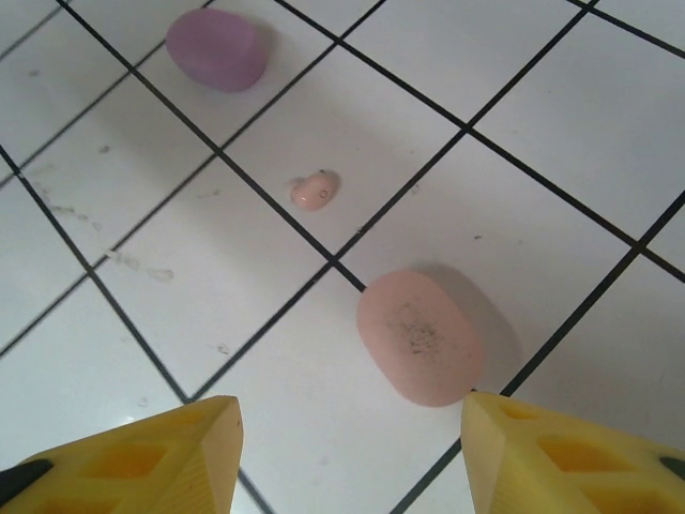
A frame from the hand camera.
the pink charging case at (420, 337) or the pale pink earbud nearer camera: the pink charging case
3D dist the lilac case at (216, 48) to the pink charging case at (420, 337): 8 inches
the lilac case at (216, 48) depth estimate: 10 inches
